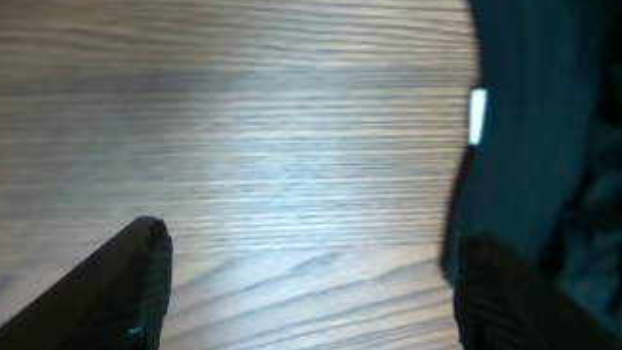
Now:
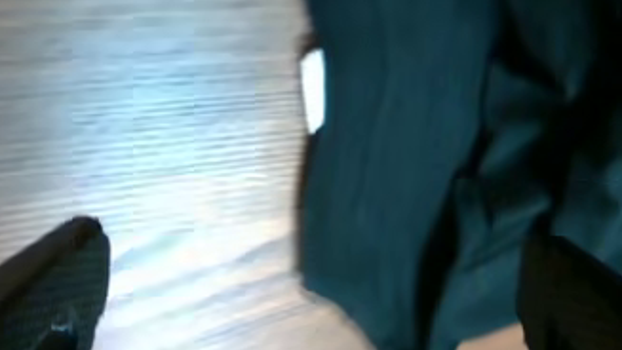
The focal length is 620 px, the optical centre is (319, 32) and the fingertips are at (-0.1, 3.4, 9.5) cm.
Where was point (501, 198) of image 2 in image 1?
[598, 225]
